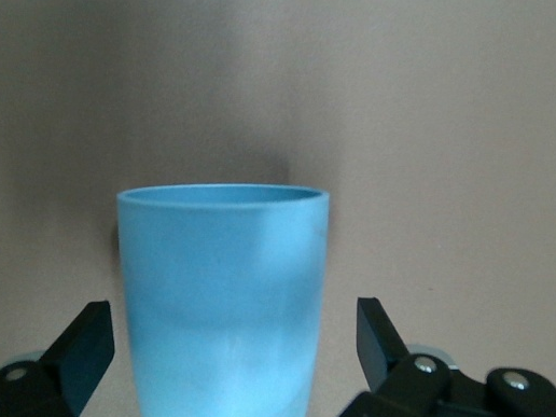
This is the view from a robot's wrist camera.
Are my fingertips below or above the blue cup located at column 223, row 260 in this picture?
Below.
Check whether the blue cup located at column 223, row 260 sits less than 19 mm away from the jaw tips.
No.
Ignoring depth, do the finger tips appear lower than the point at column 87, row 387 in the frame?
No.
